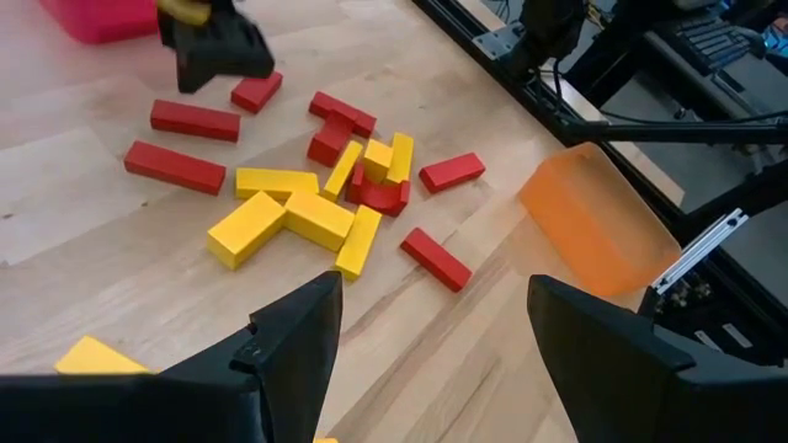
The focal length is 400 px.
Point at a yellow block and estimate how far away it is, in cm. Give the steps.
Pixel: (241, 233)
Endpoints: (215, 255), (275, 202)
Span in pixels = √((275 - 215)² + (255 - 202)²) = 80 px
True span ≈ 6.5 cm
Distance = focal length · true span / span in pixels = 400 · 6.5 / 80 = 32.5 cm
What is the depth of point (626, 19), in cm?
100.3
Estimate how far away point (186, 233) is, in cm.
33.0
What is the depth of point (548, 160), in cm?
48.0
